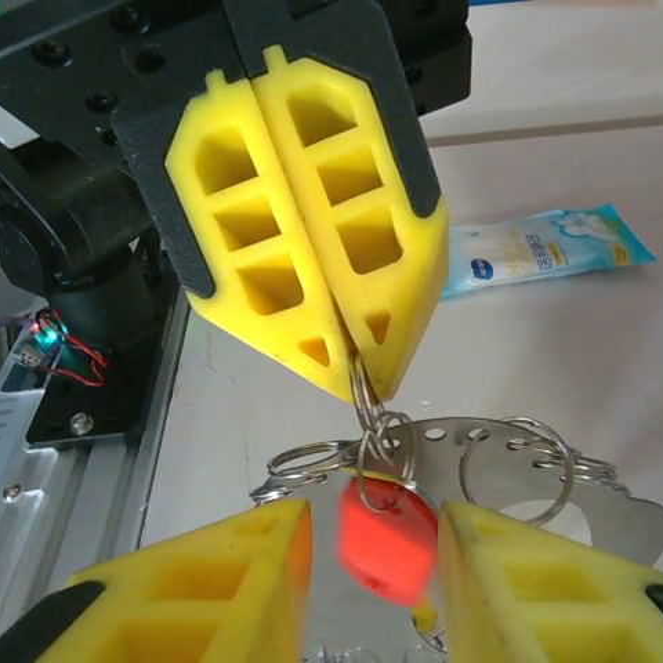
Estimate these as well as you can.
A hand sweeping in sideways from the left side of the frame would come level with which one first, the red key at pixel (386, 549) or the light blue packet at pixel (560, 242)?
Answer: the red key
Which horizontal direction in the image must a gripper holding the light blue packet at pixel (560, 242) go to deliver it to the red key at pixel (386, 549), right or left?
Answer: left
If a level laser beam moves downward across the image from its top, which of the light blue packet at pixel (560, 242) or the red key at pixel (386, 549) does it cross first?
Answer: the light blue packet
